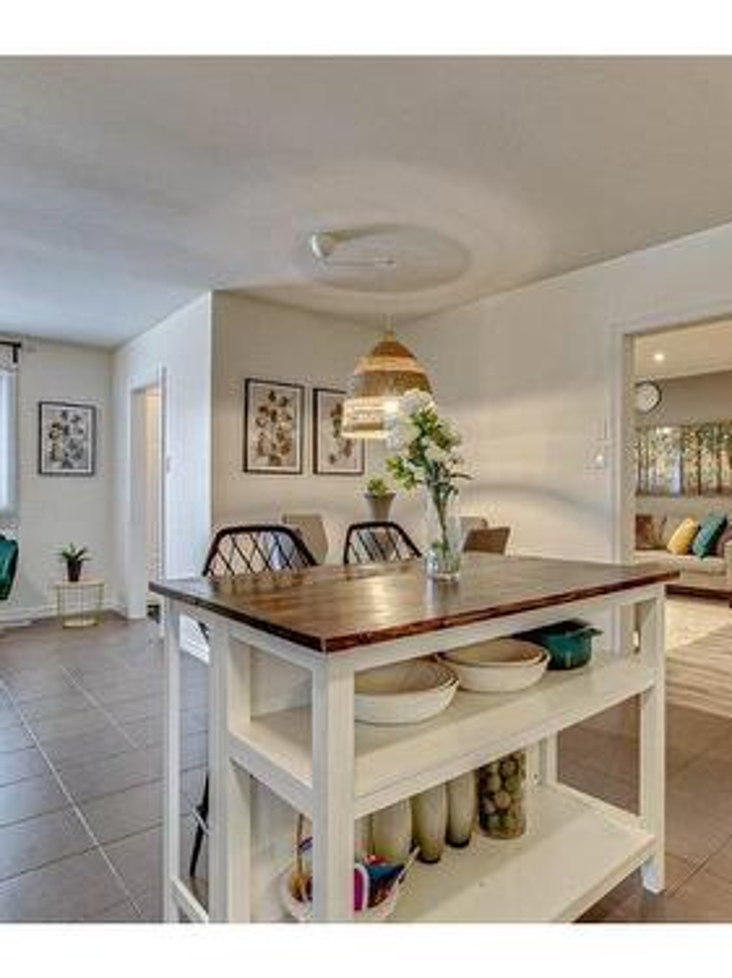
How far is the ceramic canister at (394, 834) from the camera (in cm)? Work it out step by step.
Edges: (399, 800), (399, 861)
Real span ~ 14.5 cm
Span in pixels = 861 - 800 = 61 px
Focal length ~ 610 px
Distance from the camera = focal length * real span / span in pixels = 610 * 14.5 / 61 = 145.0 cm
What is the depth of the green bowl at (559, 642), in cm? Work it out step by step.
Edges: (518, 636), (599, 631)
Real span ~ 22.7 cm
Span in pixels = sqrt((599 - 518)**2 + (636 - 631)**2) = 81 px
Distance from the camera = focal length * real span / span in pixels = 610 * 22.7 / 81 = 171.0 cm
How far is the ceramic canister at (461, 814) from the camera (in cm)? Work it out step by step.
Edges: (461, 774), (461, 847)
Real span ~ 19.0 cm
Span in pixels = 847 - 774 = 73 px
Distance from the camera = focal length * real span / span in pixels = 610 * 19.0 / 73 = 158.8 cm
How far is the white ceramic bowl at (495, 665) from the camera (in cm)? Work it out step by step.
Edges: (453, 672), (549, 658)
Real span ~ 24.0 cm
Span in pixels = sqrt((549 - 453)**2 + (672 - 658)**2) = 97 px
Distance from the camera = focal length * real span / span in pixels = 610 * 24.0 / 97 = 150.9 cm
